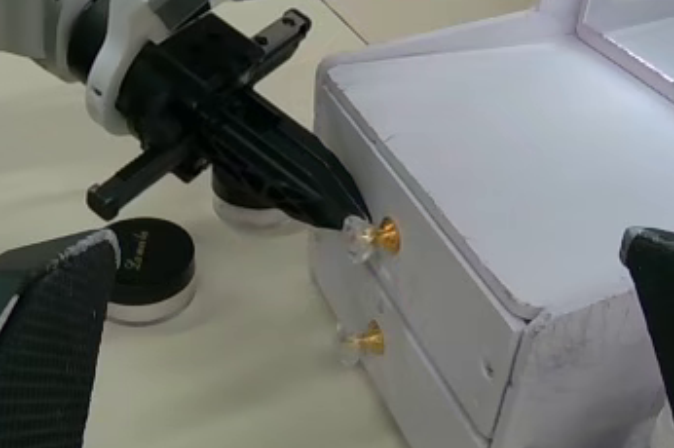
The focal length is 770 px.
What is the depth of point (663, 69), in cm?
31.0
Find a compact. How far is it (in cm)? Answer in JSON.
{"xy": [156, 281], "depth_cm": 34.8}
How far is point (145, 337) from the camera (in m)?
0.35
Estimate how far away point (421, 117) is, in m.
0.29
